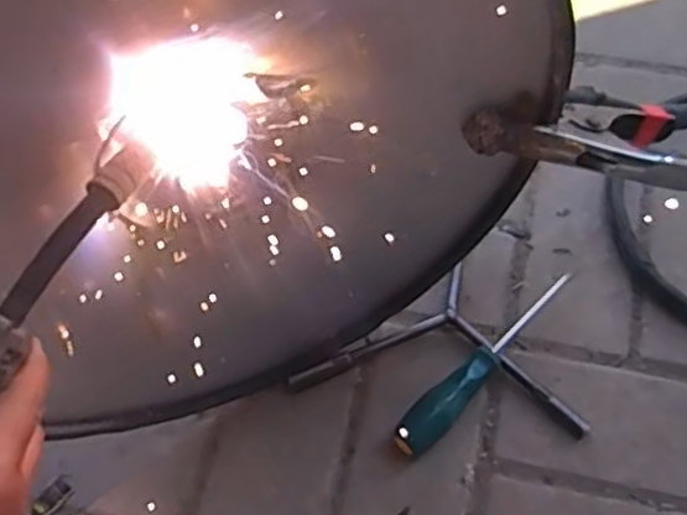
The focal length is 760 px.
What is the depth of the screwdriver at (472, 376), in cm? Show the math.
Edges: (399, 448), (571, 275)
Physical size across the line of sight ≈ 18.6 cm
Apparent size = √((571 − 399)² + (448 − 275)²) = 244 px
Distance = focal length × physical size ÷ apparent size = 760 × 18.6 ÷ 244 = 57.9 cm
